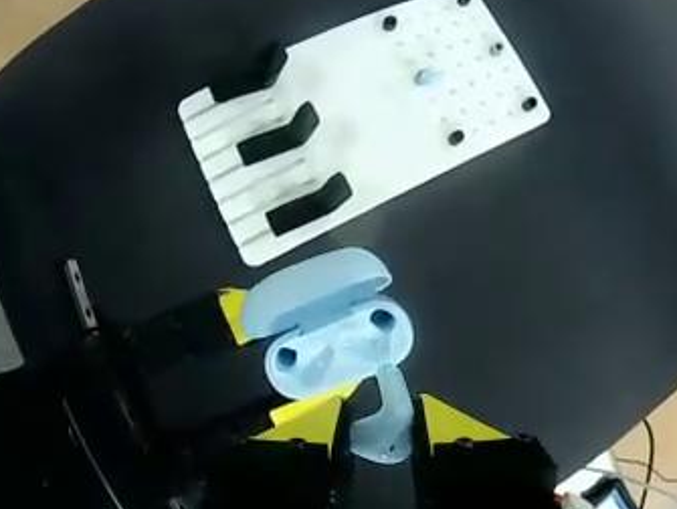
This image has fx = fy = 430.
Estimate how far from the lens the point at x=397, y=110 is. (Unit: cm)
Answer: 33.7cm
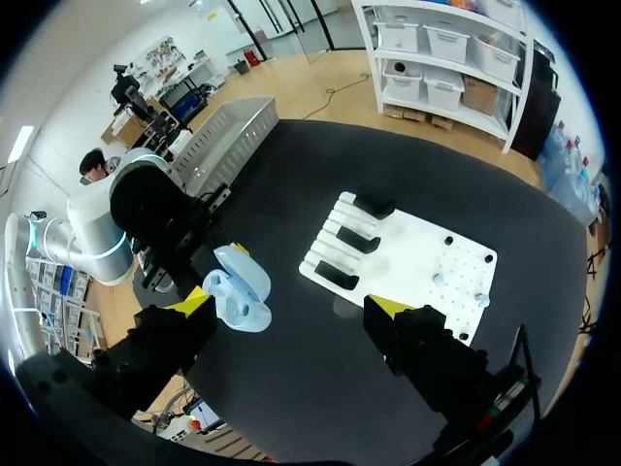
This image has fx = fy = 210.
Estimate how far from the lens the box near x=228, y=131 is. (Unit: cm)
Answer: 61.4cm
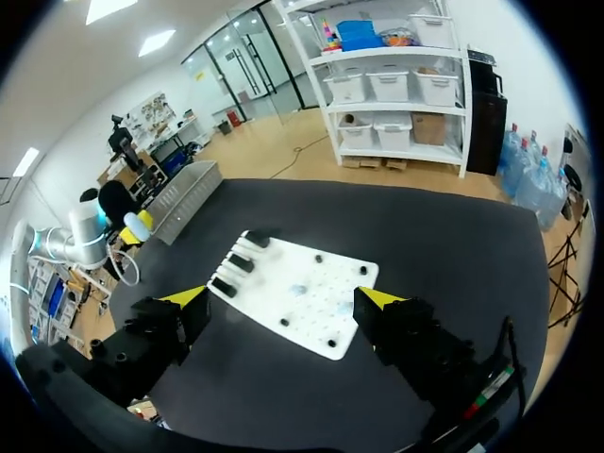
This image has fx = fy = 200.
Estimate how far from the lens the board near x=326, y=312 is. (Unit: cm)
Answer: 26.9cm
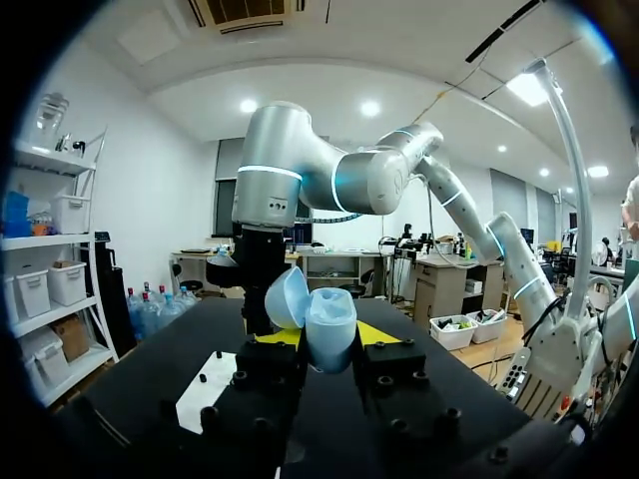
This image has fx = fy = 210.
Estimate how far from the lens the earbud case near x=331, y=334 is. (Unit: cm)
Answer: 10.0cm
